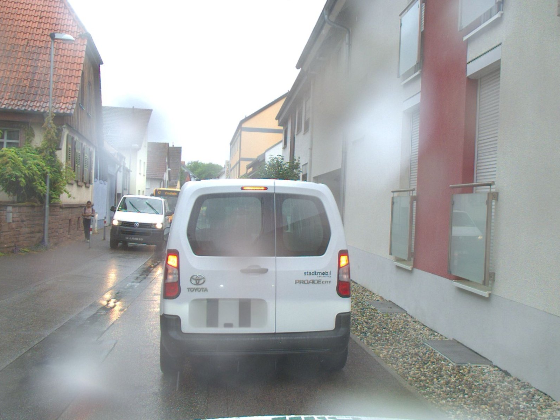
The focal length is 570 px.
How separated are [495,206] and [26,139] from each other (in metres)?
16.8

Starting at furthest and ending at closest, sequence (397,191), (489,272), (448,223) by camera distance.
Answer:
(397,191) > (448,223) > (489,272)

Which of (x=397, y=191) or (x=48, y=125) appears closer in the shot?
(x=397, y=191)

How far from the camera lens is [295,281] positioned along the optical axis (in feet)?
16.2

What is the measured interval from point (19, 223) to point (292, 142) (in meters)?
14.6

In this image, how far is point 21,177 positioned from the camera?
1597 centimetres

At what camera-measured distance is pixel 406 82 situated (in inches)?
364

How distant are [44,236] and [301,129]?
35.0 ft

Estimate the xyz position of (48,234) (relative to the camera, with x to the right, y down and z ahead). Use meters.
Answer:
(-7.15, 0.72, 17.59)

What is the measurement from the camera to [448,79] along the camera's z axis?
24.8ft

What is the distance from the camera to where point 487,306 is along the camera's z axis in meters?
6.17

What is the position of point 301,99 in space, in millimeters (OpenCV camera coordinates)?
(928, -4495, 24181)

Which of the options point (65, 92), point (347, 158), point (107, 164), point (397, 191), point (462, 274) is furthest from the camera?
point (107, 164)

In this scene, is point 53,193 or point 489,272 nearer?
point 489,272

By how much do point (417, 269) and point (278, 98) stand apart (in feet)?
156

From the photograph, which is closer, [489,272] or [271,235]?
[271,235]

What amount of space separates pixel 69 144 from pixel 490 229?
678 inches

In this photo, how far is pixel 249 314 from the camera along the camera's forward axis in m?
4.86

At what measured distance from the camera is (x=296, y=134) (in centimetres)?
2537

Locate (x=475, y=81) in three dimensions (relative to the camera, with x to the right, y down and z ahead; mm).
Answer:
(2376, -1491, 6843)

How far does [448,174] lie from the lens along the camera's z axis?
24.4 feet

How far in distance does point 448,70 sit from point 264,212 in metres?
3.98

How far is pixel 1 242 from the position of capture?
1527 centimetres
